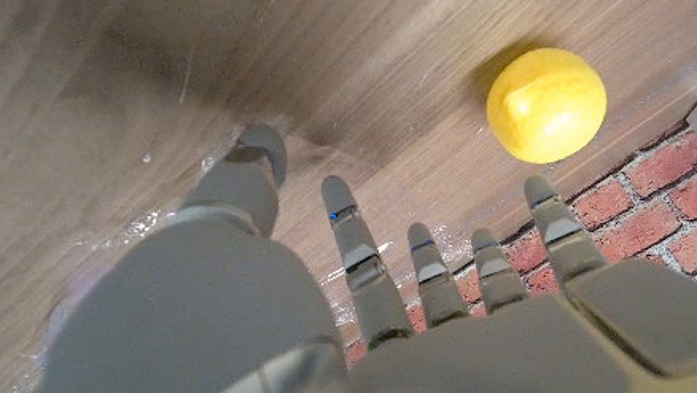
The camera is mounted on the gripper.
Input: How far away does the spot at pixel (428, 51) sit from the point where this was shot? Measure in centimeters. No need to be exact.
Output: about 17 cm
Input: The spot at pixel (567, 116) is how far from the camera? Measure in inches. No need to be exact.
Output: about 7 in
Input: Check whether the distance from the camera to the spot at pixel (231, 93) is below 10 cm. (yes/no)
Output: no
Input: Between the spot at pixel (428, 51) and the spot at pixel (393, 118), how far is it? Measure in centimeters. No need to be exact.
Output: about 4 cm
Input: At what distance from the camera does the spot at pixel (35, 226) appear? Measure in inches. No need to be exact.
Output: about 6 in
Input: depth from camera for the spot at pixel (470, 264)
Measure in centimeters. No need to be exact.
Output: about 72 cm
